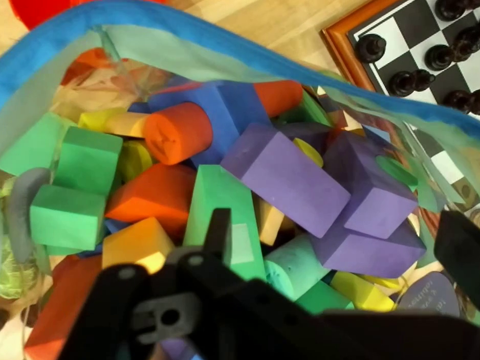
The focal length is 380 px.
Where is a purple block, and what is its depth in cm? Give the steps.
Pixel: (288, 179)
Opposite edges: (238, 138), (336, 217)
Size in pixels = sqrt((336 - 238)**2 + (217 - 138)**2) = 126 px
Physical size ~ 8.2 cm
Depth = focal length * physical size / size in pixels = 380 * 8.2 / 126 = 24.7 cm
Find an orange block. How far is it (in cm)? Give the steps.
Pixel: (137, 243)
Opposite edges: (102, 267), (168, 237)
Size in pixels = sqrt((168 - 102)**2 + (267 - 237)**2) = 72 px
Physical size ~ 4.4 cm
Depth = focal length * physical size / size in pixels = 380 * 4.4 / 72 = 23.2 cm
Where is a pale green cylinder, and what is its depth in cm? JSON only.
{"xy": [297, 265], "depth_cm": 26.1}
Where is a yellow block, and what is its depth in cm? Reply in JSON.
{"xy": [363, 292], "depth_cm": 28.4}
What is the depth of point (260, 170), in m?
0.219
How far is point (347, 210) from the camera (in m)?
0.250
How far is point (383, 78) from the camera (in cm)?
40.9
